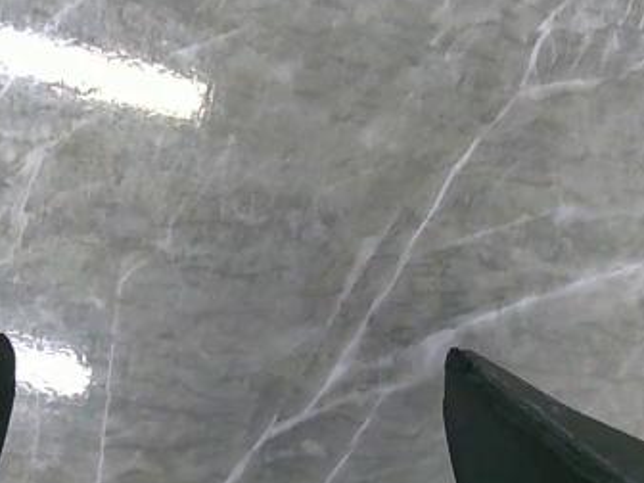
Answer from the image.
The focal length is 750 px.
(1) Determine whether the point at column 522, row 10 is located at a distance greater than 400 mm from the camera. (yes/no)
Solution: No.
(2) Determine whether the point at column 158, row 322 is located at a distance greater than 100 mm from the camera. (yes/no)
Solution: Yes.
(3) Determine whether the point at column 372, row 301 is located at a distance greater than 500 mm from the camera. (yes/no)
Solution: No.
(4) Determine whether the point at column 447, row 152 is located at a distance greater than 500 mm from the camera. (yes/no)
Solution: No.
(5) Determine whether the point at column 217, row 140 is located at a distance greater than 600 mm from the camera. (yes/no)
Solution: No.
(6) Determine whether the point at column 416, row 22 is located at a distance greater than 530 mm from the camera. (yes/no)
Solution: No.
